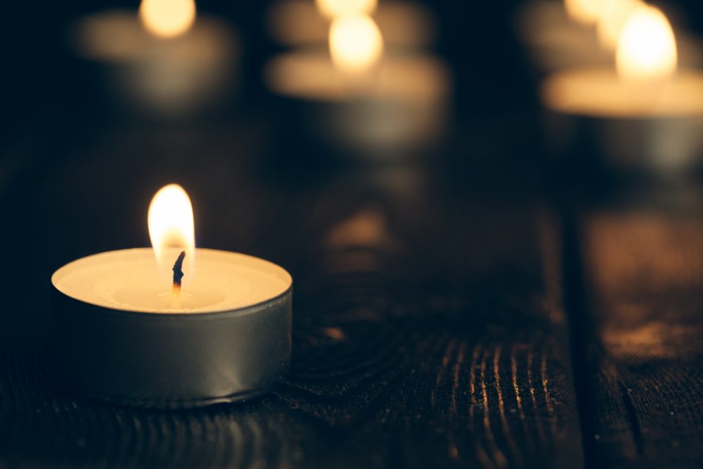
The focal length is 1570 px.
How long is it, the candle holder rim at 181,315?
Roughly 33 mm
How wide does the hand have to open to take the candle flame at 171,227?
Roughly 7 mm
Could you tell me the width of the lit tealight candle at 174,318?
Roughly 34 mm
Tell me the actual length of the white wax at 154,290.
Roughly 37 mm
